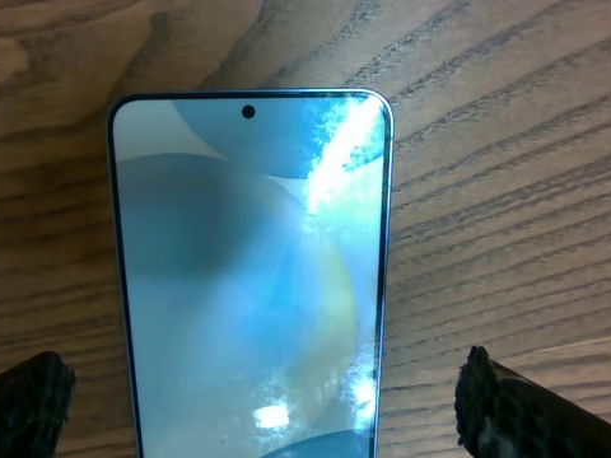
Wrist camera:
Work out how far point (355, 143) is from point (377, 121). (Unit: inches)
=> Approximately 0.3 inches.
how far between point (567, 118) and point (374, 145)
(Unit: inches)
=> My estimate is 2.4 inches.
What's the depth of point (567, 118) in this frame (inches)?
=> Roughly 4.9 inches from the viewpoint.
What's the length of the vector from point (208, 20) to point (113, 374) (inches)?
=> About 4.4 inches, straight-line.
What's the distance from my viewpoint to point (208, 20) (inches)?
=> Approximately 4.3 inches.
